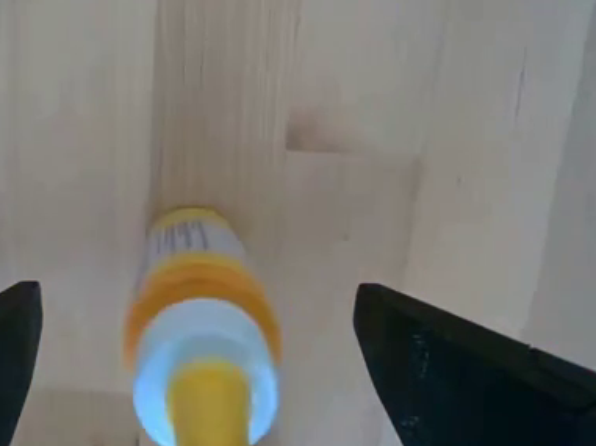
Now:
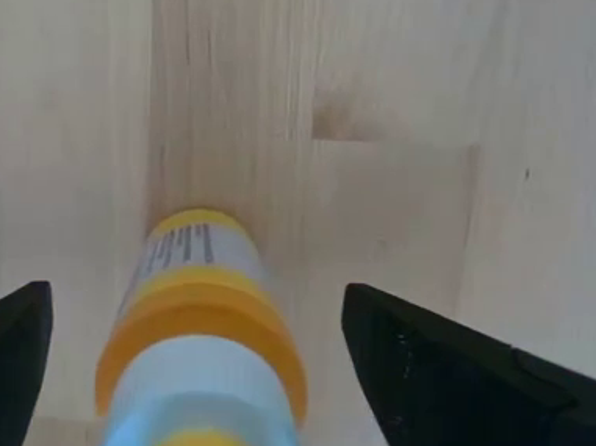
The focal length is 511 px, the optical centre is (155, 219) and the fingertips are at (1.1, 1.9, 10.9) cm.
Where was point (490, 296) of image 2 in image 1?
[431, 280]
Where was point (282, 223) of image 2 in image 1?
[261, 220]
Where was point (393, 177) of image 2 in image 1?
[352, 182]
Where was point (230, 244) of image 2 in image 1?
[221, 237]
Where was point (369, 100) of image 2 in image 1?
[333, 116]
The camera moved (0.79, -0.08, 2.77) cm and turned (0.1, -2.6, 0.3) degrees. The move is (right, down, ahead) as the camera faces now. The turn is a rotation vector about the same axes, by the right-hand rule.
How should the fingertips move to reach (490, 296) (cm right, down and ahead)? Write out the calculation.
Same point in image 1: (431, 280)
Lens distortion: small
Without the rotation = (431, 280) rotated by (-0.1, 2.6, -0.3) degrees = (462, 281)
Shift in x = 462 - 490 = -28 px
Pixels from centre = 462 - 155 = 307 px
Depth = (focal length * move right - pixels from centre * move ahead) / shift = (511 * 0.79 - 307 * 2.77) / (-28) = (403.69 - 850.39) / (-28) = -446.7 / (-28) = 16.0 cm
Right of the camera: about 10.7 cm
Down from the camera: about 2.4 cm
From the fingertips = (right, down, depth) - fingertips = (10.7, 2.4, 16.0) - (1.1, 1.9, 10.9) = (9.6, 0.5, 5.1) cm
Would the fingertips close on that exact spot? no
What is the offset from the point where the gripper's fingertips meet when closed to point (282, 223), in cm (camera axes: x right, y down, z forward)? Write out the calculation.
Same point in image 1: (261, 220)
Lens distortion: small
Without the rotation = (261, 220) rotated by (-0.1, 2.6, -0.3) degrees = (285, 220)
Shift in x = 285 - 282 = 3 px, too small to triangulate
Depth: about 15.1 cm
Right of the camera = (x - centre x) * depth / focal length = (282 - 155) * 15.1 / 511 = 3.8 cm
Down from the camera = (y - centre y) * depth / focal length = (223 - 219) * 15.1 / 511 = 0.1 cm
From the fingertips = (right, down, depth) - fingertips = (3.8, 0.1, 15.1) - (1.1, 1.9, 10.9) = (2.7, -1.8, 4.2) cm
Would the fingertips close on that exact spot? no
